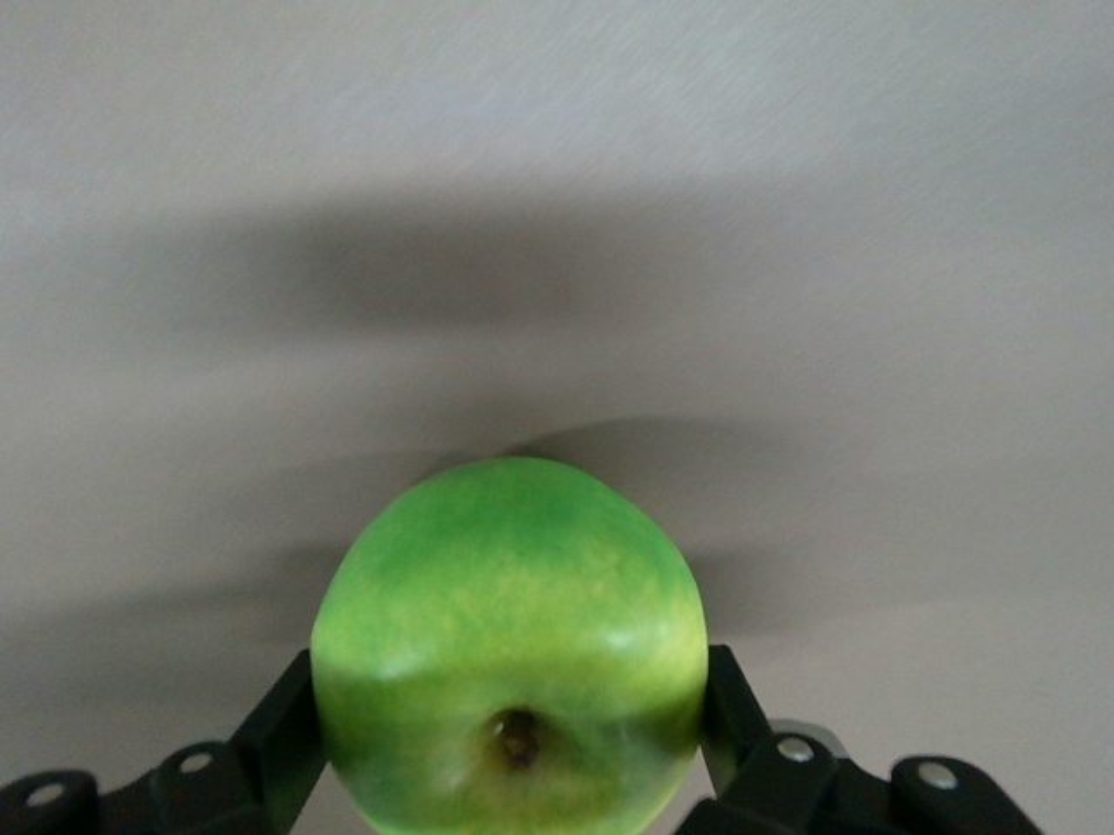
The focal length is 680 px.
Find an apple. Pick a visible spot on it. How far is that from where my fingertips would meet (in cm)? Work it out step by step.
Where the fingertips would meet: at (516, 665), depth ≈ 16.4 cm
Apple: at (509, 647), depth ≈ 11.3 cm
Forward = object depth − fingertip depth = 11.3 − 16.4 = -5.1 cm
Right of the fingertips ≈ 0.2 cm
Down from the fingertips ≈ -2.1 cm
Total distance = √(forward² + right² + down²) = √((-5.1)² + 0.2² + (-2.1)²) = 5.5 cm
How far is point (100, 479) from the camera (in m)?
0.174
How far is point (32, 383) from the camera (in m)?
0.165
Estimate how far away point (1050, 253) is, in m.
0.155
